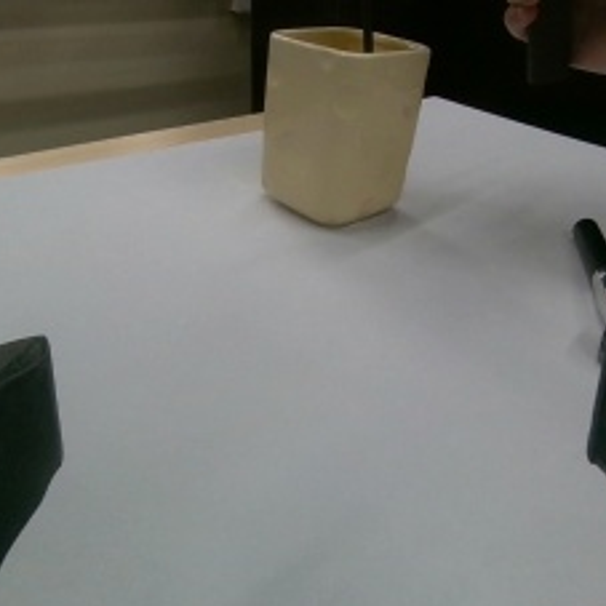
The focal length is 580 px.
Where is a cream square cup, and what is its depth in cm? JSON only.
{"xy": [343, 92], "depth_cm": 33.0}
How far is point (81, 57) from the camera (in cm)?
149.1
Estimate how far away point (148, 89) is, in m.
1.660
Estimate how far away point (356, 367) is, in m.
0.269
